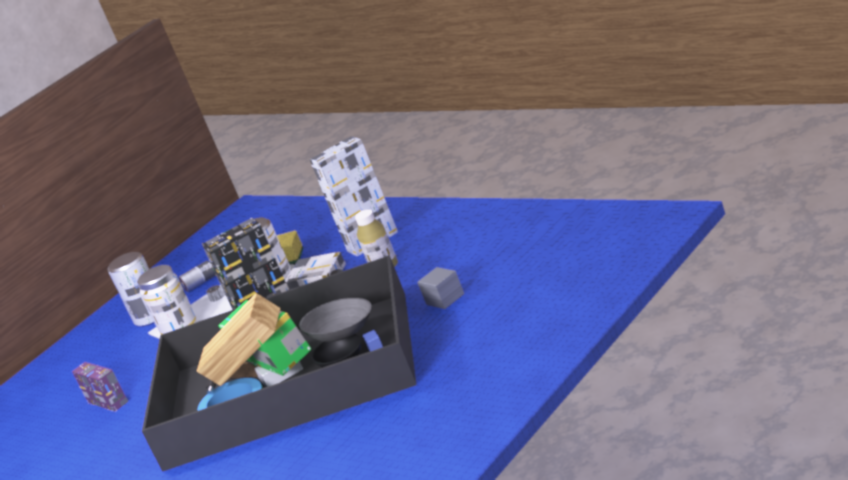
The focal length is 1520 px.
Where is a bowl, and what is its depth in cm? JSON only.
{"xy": [336, 351], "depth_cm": 236.7}
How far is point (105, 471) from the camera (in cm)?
230.5
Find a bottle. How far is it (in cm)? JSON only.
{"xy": [373, 238], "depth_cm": 255.5}
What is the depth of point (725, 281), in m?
3.733
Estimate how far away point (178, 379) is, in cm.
248.6
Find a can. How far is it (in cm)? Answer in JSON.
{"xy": [129, 286], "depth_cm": 268.4}
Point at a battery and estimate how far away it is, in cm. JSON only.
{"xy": [197, 276], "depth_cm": 278.3}
